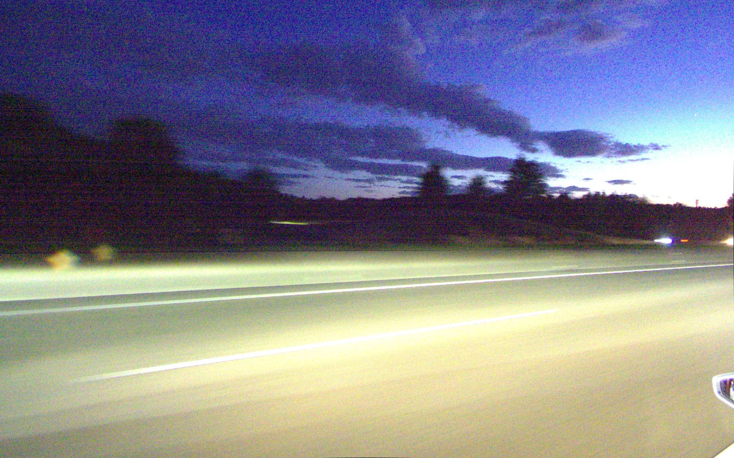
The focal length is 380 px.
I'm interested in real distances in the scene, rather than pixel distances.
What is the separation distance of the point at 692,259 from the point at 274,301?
25284 mm

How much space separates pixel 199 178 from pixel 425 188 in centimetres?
2905

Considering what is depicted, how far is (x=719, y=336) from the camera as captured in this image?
223 inches

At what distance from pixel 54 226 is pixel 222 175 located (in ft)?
69.8

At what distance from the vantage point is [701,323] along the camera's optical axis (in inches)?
257

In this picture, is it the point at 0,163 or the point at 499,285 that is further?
the point at 0,163

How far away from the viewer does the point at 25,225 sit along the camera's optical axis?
84.9ft

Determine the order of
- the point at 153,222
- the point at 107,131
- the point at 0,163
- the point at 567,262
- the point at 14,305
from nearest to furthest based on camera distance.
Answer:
the point at 14,305 < the point at 567,262 < the point at 0,163 < the point at 153,222 < the point at 107,131

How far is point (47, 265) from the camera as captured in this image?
721 centimetres

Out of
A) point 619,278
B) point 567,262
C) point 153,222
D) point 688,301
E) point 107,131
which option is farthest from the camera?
point 107,131

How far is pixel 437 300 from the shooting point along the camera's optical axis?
7.90 metres

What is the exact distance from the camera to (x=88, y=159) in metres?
31.9

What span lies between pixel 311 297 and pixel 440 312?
9.20ft

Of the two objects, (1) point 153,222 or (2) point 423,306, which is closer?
(2) point 423,306

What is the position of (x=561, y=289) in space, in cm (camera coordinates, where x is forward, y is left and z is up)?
(972, -496, -145)

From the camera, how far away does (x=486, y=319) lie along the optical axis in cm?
629

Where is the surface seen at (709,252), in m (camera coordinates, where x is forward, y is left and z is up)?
(23.72, -21.42, -1.23)

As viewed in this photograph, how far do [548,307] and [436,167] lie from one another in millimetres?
46071

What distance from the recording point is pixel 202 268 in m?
8.59

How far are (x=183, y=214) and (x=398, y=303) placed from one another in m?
35.4

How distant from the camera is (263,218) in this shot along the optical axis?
5442cm

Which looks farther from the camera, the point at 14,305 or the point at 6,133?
the point at 6,133

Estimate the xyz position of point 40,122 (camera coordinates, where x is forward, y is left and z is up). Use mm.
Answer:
(35847, 31331, 9998)
